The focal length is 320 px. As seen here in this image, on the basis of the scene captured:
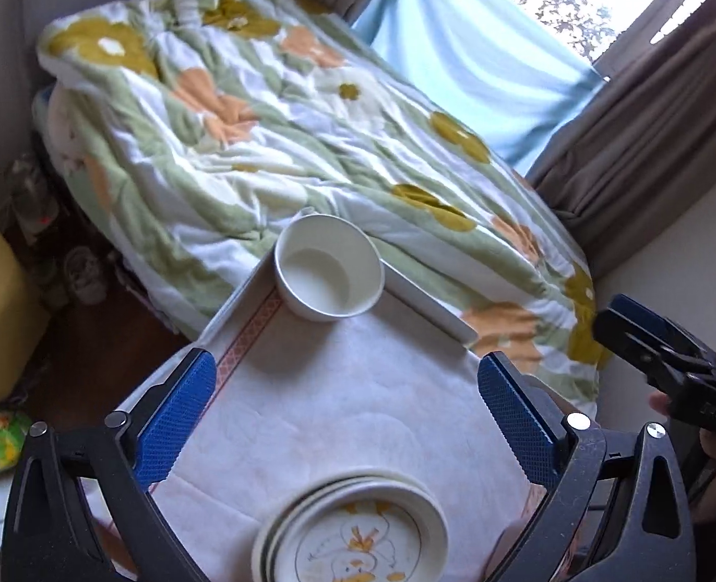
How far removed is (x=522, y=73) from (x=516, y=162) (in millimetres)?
432

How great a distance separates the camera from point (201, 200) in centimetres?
47.4

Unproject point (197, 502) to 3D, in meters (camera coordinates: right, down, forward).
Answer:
(-0.134, 0.187, 0.207)

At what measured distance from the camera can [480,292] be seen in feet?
2.377

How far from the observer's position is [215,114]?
604 millimetres

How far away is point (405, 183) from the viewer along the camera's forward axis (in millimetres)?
773

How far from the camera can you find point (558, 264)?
96.1cm

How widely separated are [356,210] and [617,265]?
1.278 metres

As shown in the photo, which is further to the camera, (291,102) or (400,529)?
(291,102)

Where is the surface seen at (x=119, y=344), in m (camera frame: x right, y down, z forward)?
(-0.705, 0.177, 0.756)

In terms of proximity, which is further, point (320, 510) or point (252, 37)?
point (252, 37)

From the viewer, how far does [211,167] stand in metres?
0.534

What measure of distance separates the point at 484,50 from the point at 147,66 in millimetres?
1236

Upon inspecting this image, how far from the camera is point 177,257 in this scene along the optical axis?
1.540ft

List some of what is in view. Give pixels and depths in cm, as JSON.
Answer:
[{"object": "desk", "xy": [348, 387], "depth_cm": 31.8}, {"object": "plain white bowl", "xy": [328, 273], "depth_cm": 35.8}, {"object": "bed", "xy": [295, 151], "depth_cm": 66.0}]

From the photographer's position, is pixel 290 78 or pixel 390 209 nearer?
pixel 390 209

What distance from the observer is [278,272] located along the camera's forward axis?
0.896 ft

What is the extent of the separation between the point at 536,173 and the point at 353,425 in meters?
1.375
